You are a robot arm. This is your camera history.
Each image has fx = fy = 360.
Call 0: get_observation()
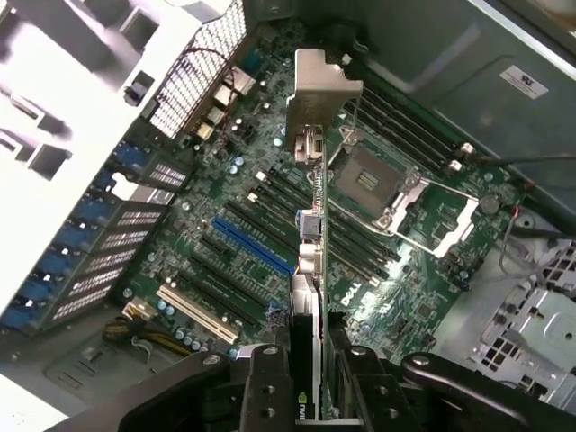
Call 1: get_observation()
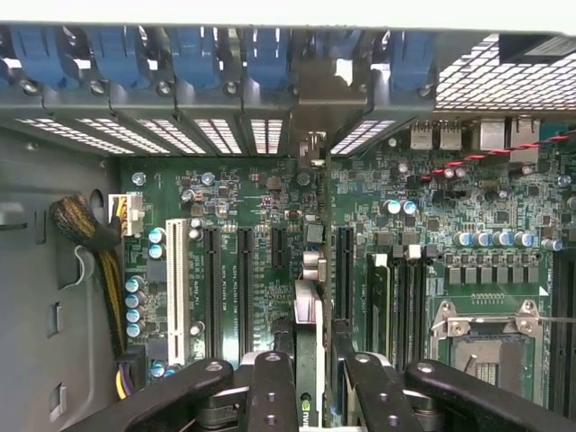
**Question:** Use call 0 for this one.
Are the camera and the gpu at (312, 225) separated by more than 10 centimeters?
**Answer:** yes

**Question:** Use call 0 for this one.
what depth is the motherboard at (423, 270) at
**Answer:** approx. 35.0 centimeters

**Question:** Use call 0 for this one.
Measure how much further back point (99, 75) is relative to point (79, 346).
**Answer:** approx. 9.3 centimeters

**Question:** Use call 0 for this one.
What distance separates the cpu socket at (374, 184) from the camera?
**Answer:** approx. 34.7 centimeters

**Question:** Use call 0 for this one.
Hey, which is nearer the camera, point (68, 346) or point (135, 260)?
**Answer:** point (68, 346)

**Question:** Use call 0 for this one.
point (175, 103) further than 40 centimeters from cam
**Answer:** no

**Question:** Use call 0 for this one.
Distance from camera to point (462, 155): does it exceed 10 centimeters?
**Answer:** yes

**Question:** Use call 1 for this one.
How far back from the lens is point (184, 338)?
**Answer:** approx. 20.7 centimeters

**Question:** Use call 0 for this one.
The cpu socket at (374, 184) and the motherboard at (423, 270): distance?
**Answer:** approx. 9.8 centimeters

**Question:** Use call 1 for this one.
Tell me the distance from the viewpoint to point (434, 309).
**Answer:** approx. 22.7 centimeters

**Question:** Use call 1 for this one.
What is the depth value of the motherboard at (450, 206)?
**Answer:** approx. 22.5 centimeters

